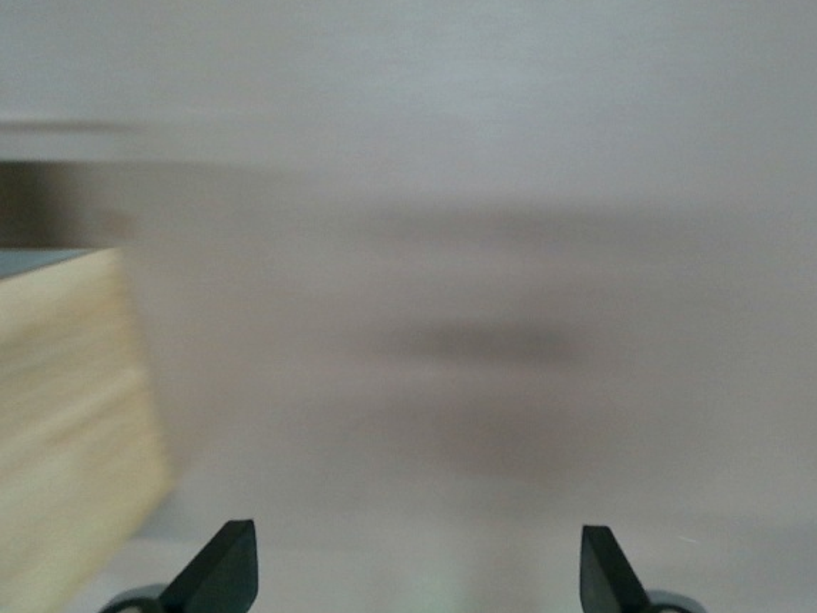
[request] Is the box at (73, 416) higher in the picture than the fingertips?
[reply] yes
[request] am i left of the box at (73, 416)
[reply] no
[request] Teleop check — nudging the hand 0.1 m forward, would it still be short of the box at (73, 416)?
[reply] yes
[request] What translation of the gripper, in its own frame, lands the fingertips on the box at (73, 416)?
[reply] 0.292 m to the left; 0.037 m down; 0.268 m forward
